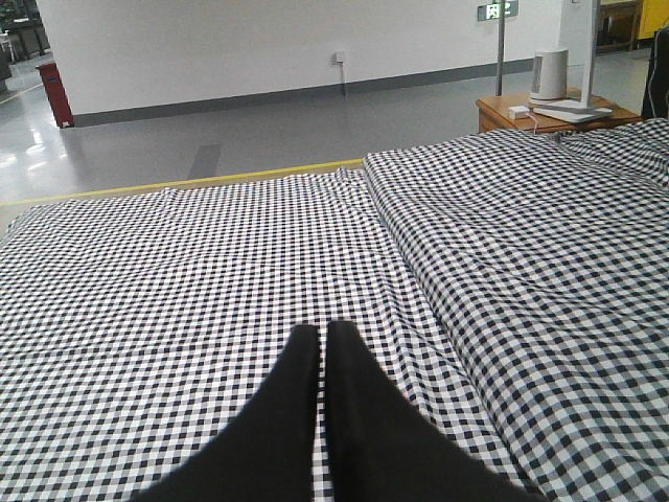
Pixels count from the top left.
farther target (the spot at pixel (122, 235), the spot at pixel (43, 429)) = The spot at pixel (122, 235).
farther item, the spot at pixel (462, 183) vs the spot at pixel (615, 206) = The spot at pixel (462, 183).
point-to-point distance the spot at pixel (554, 272)–the spot at pixel (575, 481) = 36 cm.
the spot at pixel (575, 481) depth from viewpoint = 50 cm.
